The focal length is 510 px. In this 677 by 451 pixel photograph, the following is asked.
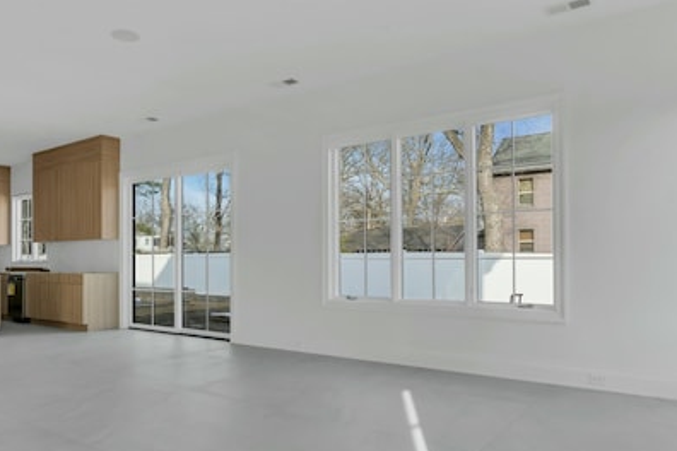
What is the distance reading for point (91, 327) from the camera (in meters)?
7.29

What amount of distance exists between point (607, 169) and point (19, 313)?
29.4 ft

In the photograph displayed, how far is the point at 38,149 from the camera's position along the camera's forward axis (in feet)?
27.7

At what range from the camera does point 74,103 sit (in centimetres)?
606

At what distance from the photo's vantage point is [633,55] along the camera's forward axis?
4160 millimetres

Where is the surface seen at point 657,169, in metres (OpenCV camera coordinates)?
(2.38, -0.40, 4.02)

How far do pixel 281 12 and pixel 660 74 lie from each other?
114 inches

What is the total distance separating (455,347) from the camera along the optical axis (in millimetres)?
4728

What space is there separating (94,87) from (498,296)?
476 cm

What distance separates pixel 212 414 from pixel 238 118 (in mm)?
4142

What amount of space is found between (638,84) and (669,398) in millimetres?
2369

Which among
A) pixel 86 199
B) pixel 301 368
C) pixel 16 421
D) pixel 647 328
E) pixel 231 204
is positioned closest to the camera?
pixel 16 421

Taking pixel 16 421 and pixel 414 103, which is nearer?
pixel 16 421

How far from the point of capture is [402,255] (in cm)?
521

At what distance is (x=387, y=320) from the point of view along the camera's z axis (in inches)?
203

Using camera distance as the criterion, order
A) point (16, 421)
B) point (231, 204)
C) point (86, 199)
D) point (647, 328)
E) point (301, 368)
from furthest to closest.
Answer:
point (86, 199) > point (231, 204) > point (301, 368) > point (647, 328) > point (16, 421)

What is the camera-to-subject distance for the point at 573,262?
168 inches

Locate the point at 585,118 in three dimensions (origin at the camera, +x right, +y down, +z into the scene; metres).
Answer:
(1.98, -0.85, 4.30)

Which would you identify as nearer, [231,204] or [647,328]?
[647,328]

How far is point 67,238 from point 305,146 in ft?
15.4

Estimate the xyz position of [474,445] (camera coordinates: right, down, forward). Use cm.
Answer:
(75, 124, 283)

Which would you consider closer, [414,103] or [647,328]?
[647,328]

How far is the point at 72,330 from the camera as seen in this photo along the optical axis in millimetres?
7406
